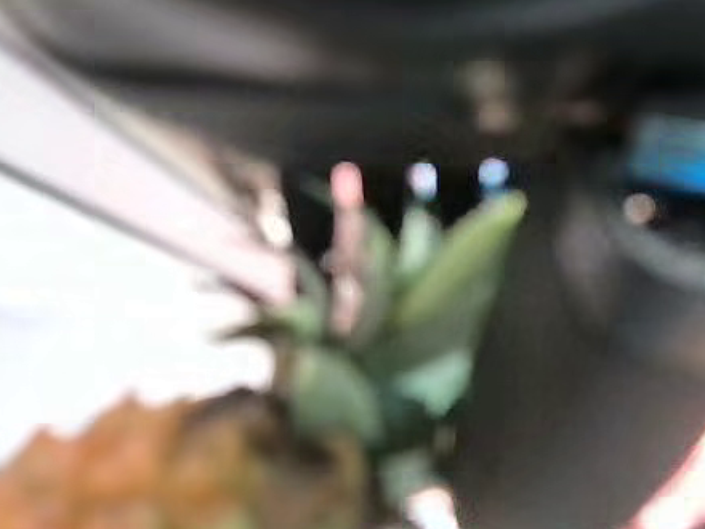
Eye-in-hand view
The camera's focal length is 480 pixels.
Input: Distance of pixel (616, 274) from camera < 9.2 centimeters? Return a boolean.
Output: true
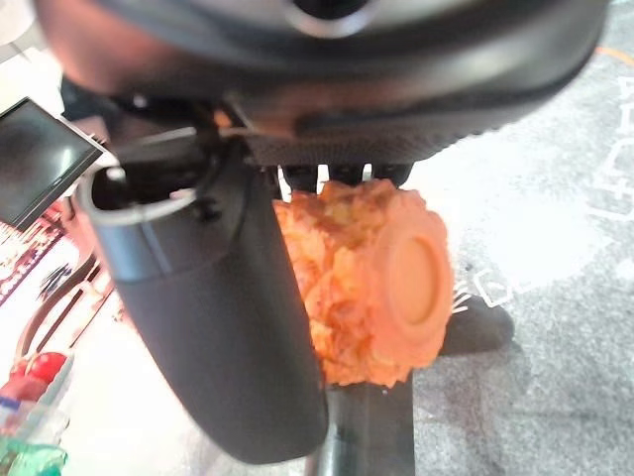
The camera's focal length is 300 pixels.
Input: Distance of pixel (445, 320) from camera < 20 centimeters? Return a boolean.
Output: true
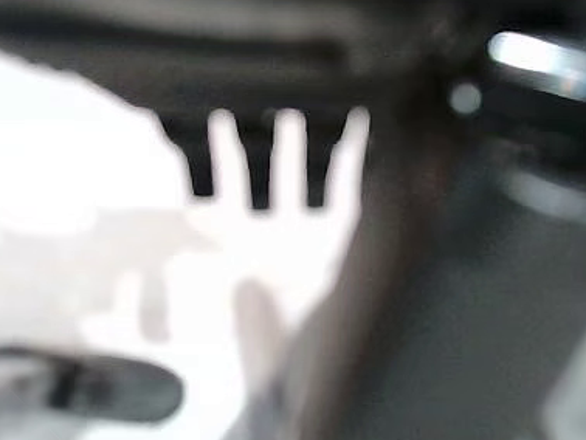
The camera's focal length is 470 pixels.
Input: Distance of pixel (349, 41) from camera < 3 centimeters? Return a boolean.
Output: false
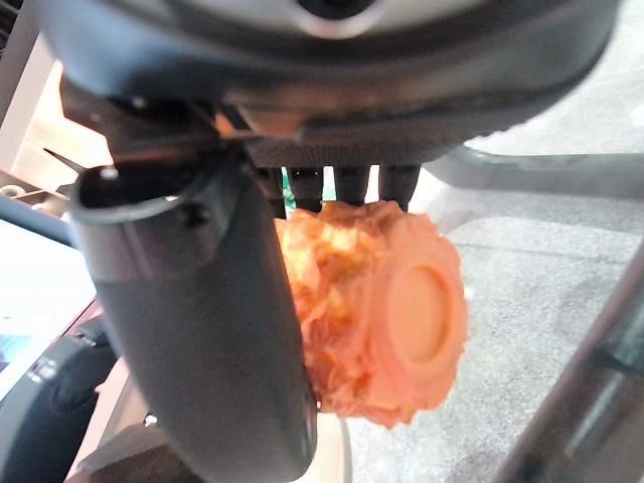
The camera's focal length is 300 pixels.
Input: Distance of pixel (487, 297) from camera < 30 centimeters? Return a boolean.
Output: false
